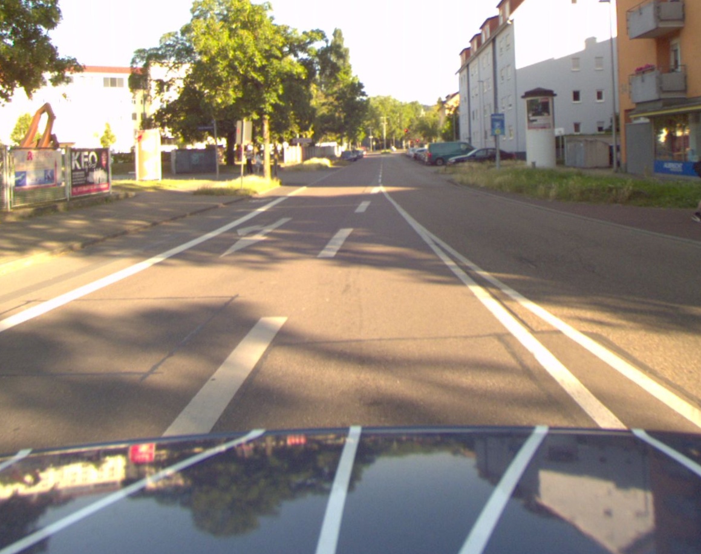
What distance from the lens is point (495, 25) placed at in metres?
53.8

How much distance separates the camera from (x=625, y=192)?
45.9ft

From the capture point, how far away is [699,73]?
1904cm

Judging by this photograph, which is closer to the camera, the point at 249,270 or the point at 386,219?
the point at 249,270

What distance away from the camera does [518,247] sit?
30.9ft

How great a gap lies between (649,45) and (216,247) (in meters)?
21.7

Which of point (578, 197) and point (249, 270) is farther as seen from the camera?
point (578, 197)

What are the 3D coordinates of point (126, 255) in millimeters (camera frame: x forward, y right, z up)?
(10056, -4022, 423)

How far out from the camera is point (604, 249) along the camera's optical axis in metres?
9.19

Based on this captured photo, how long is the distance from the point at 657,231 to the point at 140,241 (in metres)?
10.3

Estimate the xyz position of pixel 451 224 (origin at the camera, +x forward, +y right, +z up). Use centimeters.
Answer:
(1218, 220, 118)

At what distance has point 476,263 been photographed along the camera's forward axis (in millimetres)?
8151

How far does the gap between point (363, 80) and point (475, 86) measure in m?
14.6

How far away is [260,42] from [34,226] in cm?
1277

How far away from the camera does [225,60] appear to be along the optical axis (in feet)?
72.2

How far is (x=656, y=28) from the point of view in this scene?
19571 millimetres

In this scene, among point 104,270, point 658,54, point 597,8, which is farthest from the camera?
point 597,8

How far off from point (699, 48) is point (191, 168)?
30257 millimetres

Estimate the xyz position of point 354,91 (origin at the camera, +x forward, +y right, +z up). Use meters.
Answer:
(62.54, 0.30, 21.91)

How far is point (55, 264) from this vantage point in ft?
31.2

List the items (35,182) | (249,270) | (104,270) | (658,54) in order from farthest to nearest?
(658,54), (35,182), (104,270), (249,270)

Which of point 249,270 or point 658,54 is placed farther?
point 658,54

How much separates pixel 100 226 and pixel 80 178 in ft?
14.3
